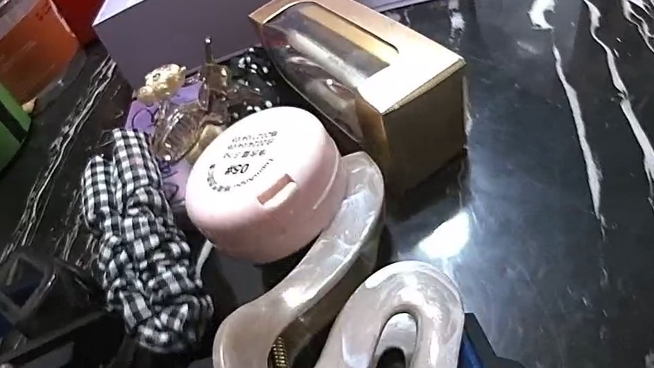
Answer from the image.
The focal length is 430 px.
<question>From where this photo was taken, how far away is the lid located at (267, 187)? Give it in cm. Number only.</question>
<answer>11.1</answer>
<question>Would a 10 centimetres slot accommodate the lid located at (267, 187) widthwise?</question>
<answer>yes</answer>
